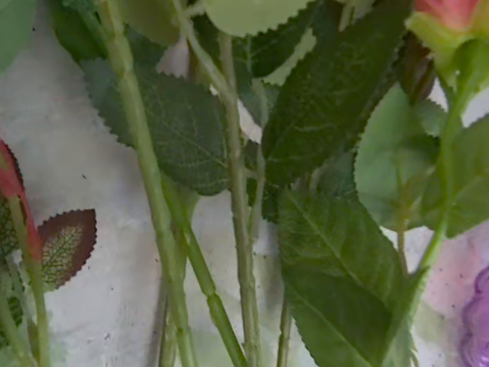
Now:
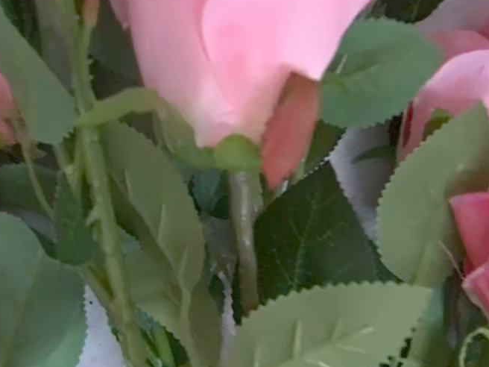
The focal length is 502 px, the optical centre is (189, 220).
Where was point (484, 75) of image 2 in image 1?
out of view
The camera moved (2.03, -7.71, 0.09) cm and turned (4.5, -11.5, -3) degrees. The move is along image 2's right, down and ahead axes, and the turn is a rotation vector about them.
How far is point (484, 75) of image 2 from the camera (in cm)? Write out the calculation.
In image 1: out of view, so can't triangulate
Depth by eye ~ 15.9 cm
